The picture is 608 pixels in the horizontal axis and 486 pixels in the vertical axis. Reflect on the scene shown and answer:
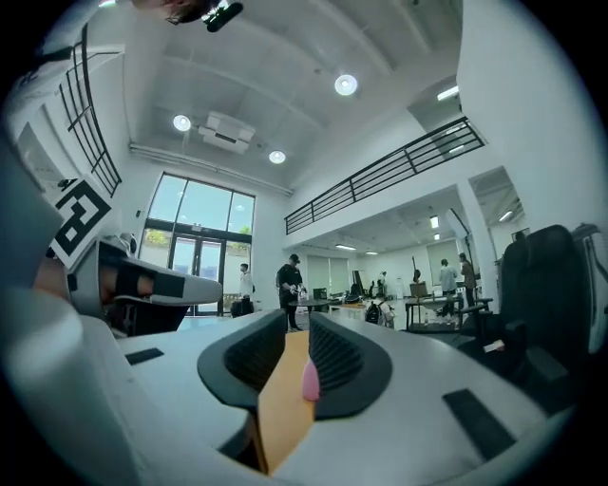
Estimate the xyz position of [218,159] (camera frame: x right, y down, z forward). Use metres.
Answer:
(-2.791, -2.718, 3.986)

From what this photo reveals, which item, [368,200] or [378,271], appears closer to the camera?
[368,200]

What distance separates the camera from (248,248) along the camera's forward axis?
4605mm

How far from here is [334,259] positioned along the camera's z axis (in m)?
6.364

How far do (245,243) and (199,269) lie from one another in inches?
65.23

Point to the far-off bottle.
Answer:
(312, 380)

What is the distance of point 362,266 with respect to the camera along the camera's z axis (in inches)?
264.01

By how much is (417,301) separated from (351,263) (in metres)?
4.676

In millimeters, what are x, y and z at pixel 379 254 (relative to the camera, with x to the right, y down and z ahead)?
(3578, 612, 6279)

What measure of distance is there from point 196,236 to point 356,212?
14.838 ft

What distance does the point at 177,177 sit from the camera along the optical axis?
11.612 feet

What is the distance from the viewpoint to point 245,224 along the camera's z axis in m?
4.679

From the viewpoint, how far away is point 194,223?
375.6cm

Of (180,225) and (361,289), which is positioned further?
(361,289)

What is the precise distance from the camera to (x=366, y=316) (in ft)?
8.559

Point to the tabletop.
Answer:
[280, 402]

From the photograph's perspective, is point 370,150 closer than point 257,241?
Yes

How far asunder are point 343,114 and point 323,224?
346.1 cm

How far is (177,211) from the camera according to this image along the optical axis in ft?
11.408
